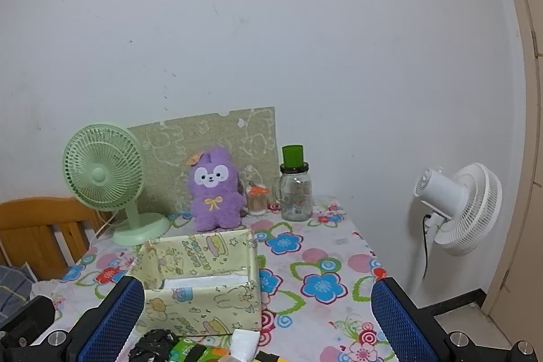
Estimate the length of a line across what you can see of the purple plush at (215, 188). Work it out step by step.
Actual span ~ 12.7 cm
Edge pixels: (189, 193), (237, 185)
Span in the image = sqrt((237 - 189)**2 + (193 - 185)**2) = 49 px
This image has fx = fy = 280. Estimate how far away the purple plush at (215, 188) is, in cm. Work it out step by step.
Distance from the camera = focal length * actual span / span in the image = 280 * 12.7 / 49 = 72.6 cm
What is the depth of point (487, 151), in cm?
77.4
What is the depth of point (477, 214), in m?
0.552
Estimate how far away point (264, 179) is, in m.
0.807
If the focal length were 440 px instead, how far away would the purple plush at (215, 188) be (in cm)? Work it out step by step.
Distance from the camera = focal length * actual span / span in the image = 440 * 12.7 / 49 = 114.0 cm
